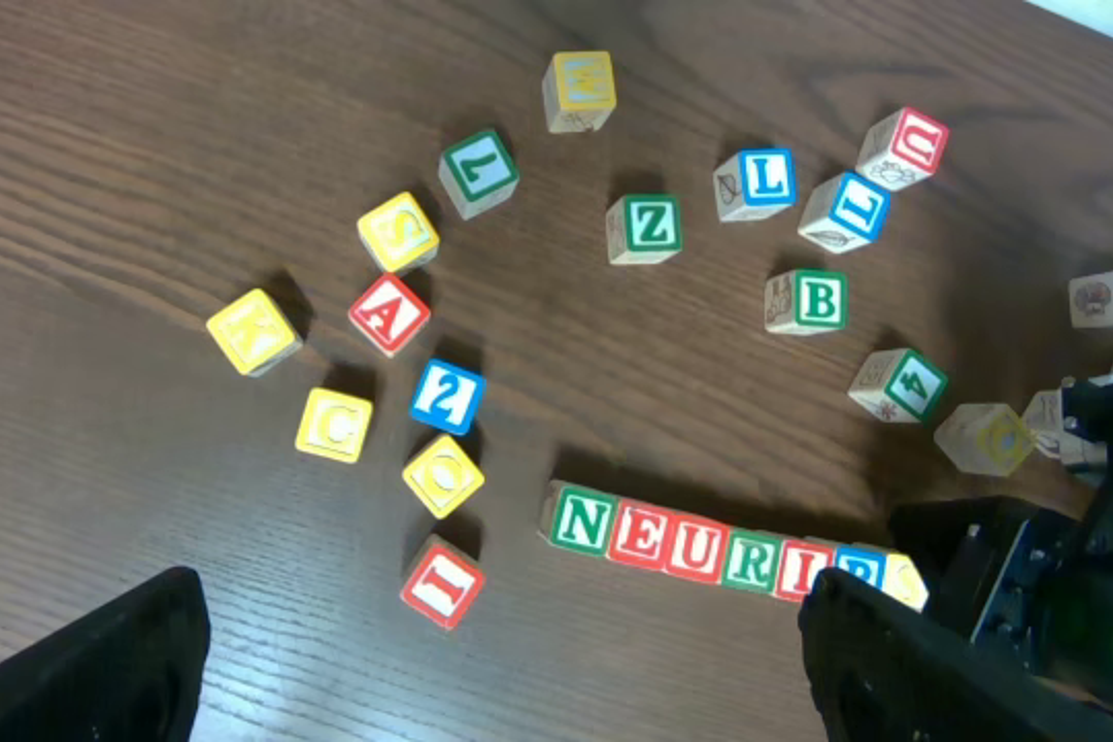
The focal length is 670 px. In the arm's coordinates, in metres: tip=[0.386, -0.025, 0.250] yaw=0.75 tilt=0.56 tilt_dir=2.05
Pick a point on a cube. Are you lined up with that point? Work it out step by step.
Cube: pixel (386, 312)
Spot straight below the gripper: (416, 482)
Gap right in the picture ≈ -0.016 m
Gap up in the picture ≈ 0.080 m
Picture right, in the arm's axes = (cos(yaw), sin(yaw)) = (cos(0.75), sin(0.75)) = (0.732, 0.682)
Picture up, in the arm's axes = (-sin(yaw), cos(yaw)) = (-0.682, 0.732)
Move = gap right × picture right + gap up × picture up = -0.016 × (0.732, 0.682) + 0.080 × (-0.682, 0.732) = (-0.066, 0.048) m
Target = tip + move = (0.386, -0.025) + (-0.066, 0.048) = (0.320, 0.023) m
Length of the move = √((-0.066)² + 0.048²) = 0.082 m
Lined up (within 0.02 m)? 0.082 ≥ 0.02, so no
